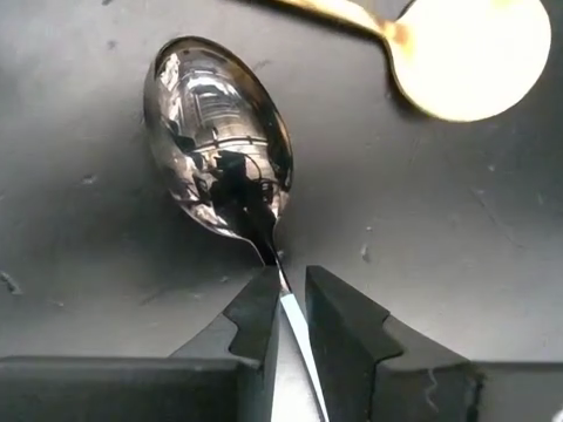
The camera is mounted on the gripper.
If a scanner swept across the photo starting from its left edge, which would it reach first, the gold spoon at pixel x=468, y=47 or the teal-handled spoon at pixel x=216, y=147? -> the teal-handled spoon
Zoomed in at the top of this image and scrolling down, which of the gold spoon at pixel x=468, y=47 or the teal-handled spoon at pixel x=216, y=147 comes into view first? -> the gold spoon
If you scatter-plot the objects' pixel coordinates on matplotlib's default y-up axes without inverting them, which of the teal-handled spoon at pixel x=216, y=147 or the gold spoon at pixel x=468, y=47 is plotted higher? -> the teal-handled spoon
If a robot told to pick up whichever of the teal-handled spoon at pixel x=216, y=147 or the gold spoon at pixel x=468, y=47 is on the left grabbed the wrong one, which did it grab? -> the gold spoon
